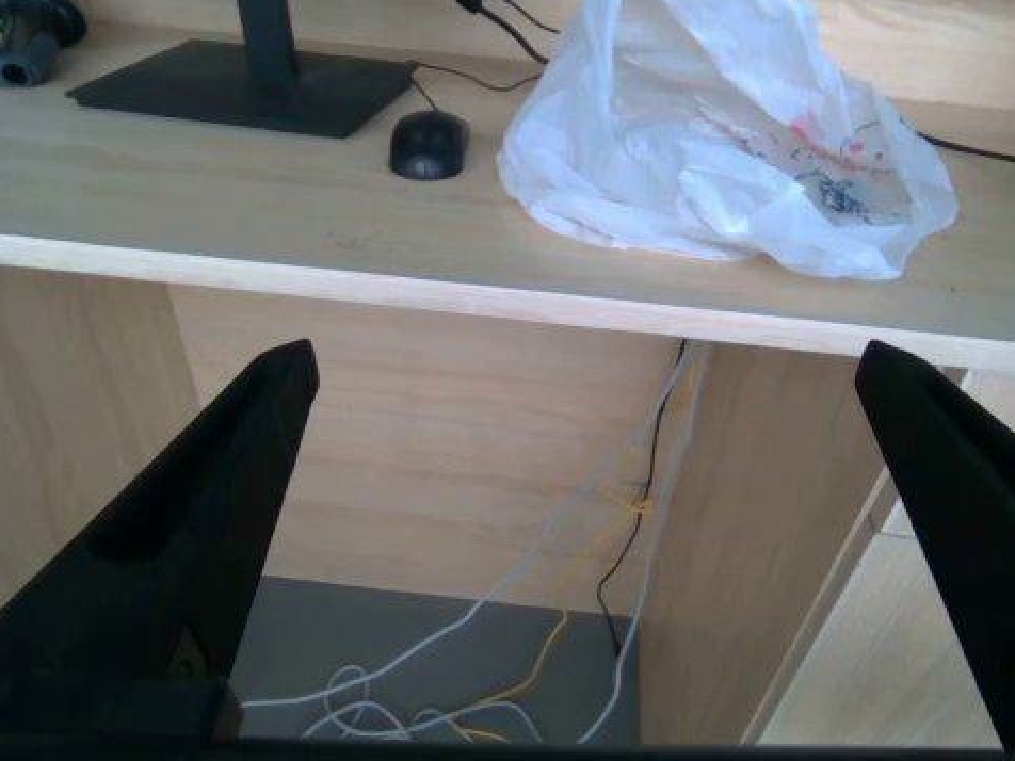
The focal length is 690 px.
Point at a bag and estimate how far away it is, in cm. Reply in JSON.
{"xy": [700, 146], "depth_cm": 34.7}
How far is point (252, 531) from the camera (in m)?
0.10
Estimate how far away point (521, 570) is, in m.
1.16
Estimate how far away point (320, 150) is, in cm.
49.8
